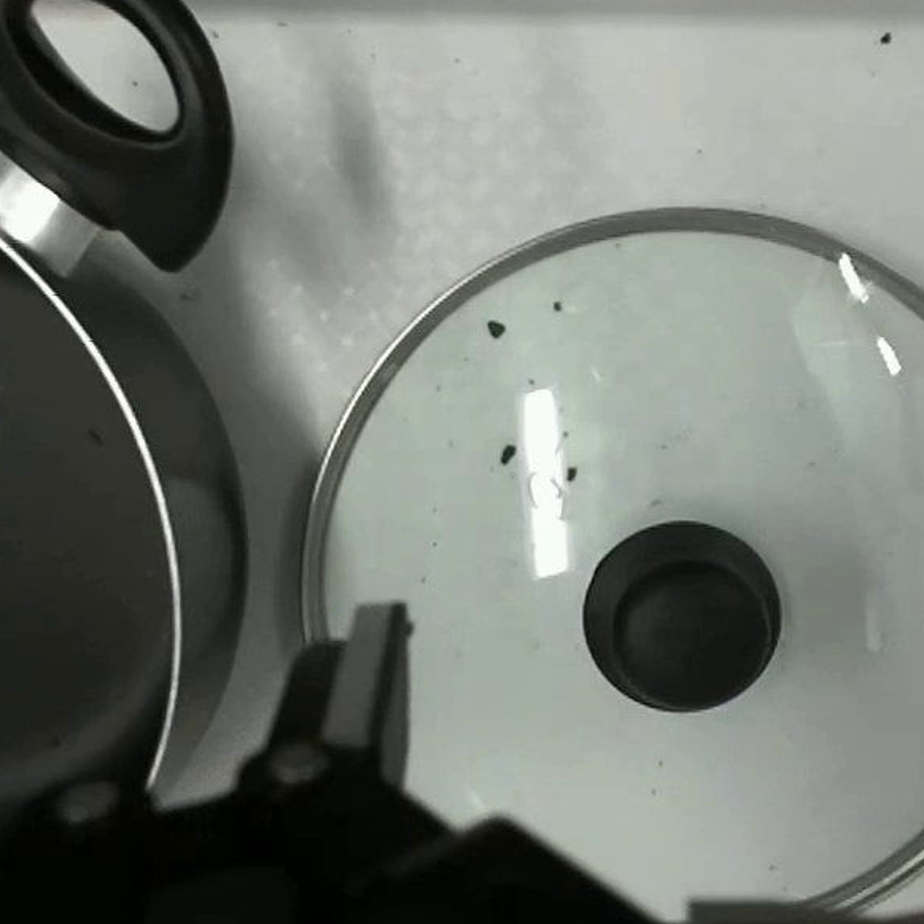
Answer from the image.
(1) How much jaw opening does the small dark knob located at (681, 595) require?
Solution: 5.6 cm
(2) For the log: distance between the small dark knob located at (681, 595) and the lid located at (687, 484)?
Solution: 6.2 cm or so.
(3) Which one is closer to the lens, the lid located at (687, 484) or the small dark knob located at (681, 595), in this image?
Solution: Should be the small dark knob.
